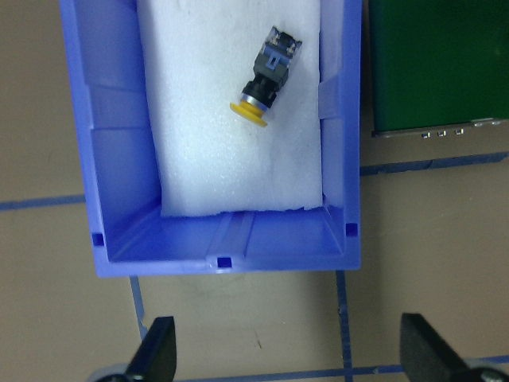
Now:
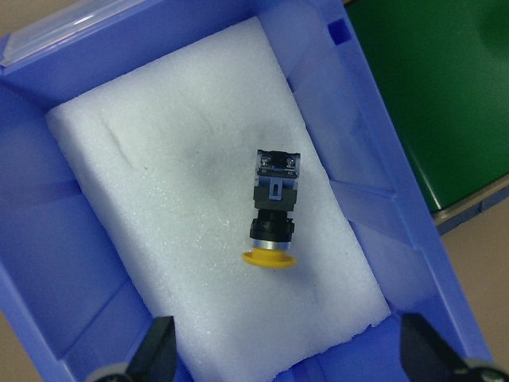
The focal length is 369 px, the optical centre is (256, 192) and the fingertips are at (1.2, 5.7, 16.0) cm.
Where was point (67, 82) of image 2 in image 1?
out of view
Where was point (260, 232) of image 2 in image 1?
[250, 89]
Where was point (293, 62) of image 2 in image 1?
out of view
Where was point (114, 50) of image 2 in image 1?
out of view
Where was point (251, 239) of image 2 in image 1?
[242, 94]
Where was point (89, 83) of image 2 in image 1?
out of view
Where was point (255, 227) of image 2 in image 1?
[248, 85]
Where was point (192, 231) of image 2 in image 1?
[202, 76]
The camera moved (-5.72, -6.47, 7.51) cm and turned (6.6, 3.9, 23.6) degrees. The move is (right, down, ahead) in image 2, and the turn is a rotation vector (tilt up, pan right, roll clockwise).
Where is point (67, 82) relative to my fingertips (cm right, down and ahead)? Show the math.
Match in image 1: out of view, so can't triangulate
Estimated depth ≈ 24.6 cm
Right of the camera = (x - centre x) * depth / focal length = (67 - 256) * 24.6 / 369 = -12.6 cm
Down from the camera = (y - centre y) * depth / focal length = (82 - 192) * 24.6 / 369 = -7.3 cm
From the fingertips = (right, down, depth) - fingertips = (-12.6, -7.3, 24.6) - (1.2, 5.7, 16.0) = (-13.8, -13.0, 8.6) cm
Between the fingers? no
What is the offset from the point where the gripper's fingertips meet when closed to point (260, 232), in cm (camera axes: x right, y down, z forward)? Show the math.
Match in image 1: (250, 89)
Lens distortion: small
With the camera's turn undone = (250, 89) rotated by (-6.6, -3.9, -23.6) degrees = (194, 148)
Disparity in y = 148 - 232 = -84 px
Pixels from centre = 148 - 192 = -44 px
Depth = (focal length * move down - pixels from centre * move ahead) / disparity = (369 * (-6.47) - (-44) * 7.51) / (-84) = (-2387.43 - (-330.44)) / (-84) = -2056.99 / (-84) = 24.5 cm
Right of the camera = (x - centre x) * depth / focal length = (260 - 256) * 24.5 / 369 = 0.3 cm
Down from the camera = (y - centre y) * depth / focal length = (232 - 192) * 24.5 / 369 = 2.7 cm
From the fingertips = (right, down, depth) - fingertips = (0.3, 2.7, 24.5) - (1.2, 5.7, 16.0) = (-0.9, -3.0, 8.5) cm
Between the fingers? no
